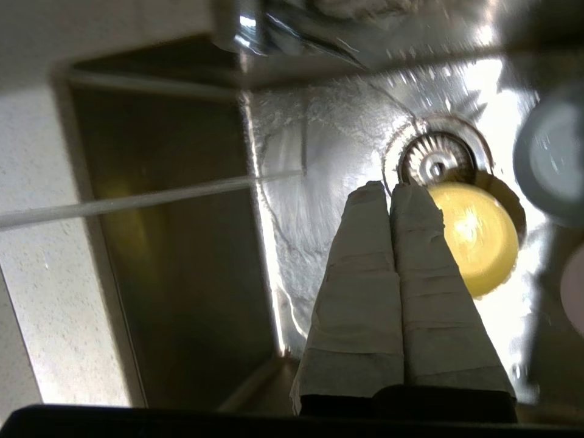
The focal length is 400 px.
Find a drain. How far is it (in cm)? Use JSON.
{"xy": [437, 162], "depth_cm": 40.0}
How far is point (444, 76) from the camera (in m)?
0.376
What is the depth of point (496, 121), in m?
0.366
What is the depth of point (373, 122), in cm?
42.1
